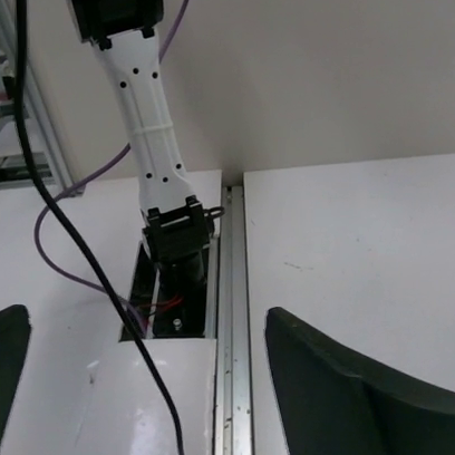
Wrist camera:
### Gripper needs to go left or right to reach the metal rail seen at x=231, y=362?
right

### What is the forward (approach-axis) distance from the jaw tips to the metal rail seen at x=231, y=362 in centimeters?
around 16.2 cm

